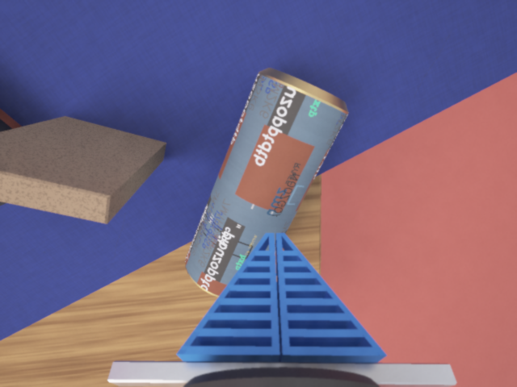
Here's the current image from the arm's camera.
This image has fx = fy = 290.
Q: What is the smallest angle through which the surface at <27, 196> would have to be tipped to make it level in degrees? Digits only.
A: 0
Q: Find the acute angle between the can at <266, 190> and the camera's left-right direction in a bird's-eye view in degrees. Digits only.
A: 67
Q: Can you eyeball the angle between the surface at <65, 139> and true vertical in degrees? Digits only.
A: 0
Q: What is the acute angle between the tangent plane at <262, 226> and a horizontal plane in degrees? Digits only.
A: 10
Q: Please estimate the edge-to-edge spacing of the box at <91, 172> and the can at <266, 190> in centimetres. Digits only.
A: 3.6
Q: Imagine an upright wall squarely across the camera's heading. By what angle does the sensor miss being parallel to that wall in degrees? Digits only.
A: 67
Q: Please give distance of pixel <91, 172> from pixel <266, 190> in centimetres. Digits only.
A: 8.0
